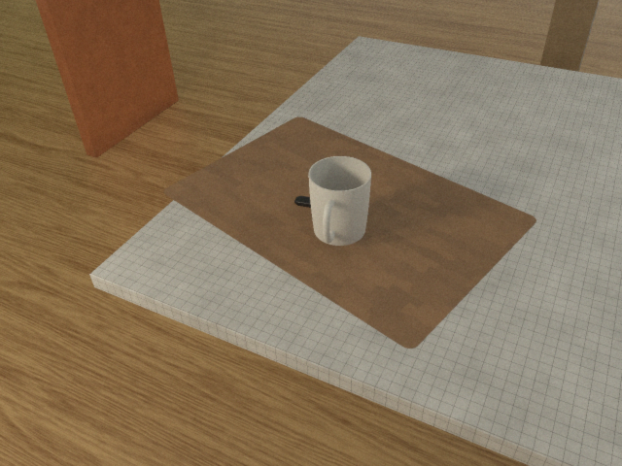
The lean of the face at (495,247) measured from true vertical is 90°.
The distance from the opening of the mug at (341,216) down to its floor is 9.4 cm.
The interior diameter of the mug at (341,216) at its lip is 8.3 cm.
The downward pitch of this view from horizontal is 40°.
